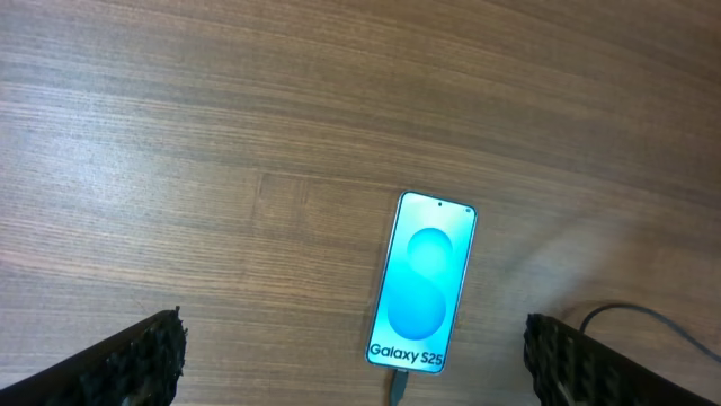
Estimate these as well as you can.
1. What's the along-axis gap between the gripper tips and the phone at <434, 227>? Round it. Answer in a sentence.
The remaining forward travel before the fingers are even with the phone at <434, 227> is 20 centimetres.
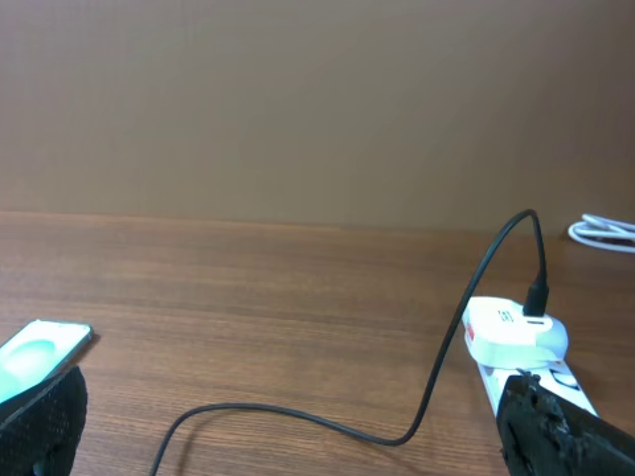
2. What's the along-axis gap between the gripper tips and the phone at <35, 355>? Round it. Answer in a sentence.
The remaining forward travel before the fingers are even with the phone at <35, 355> is 22 centimetres.
